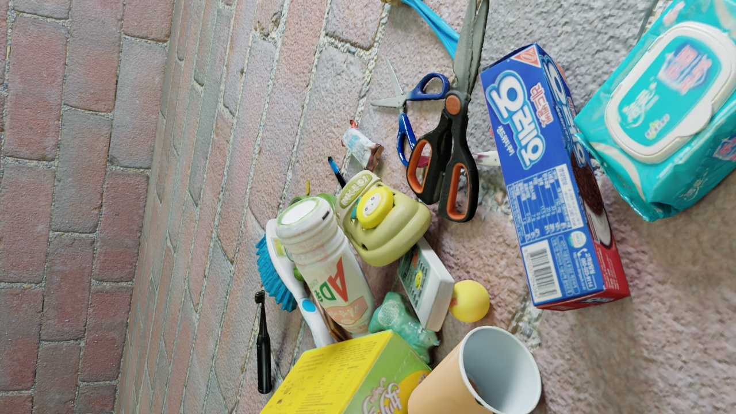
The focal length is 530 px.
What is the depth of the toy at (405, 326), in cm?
58.7
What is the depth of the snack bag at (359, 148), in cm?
72.7
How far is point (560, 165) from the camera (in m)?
0.389
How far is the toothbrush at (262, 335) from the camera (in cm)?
92.4
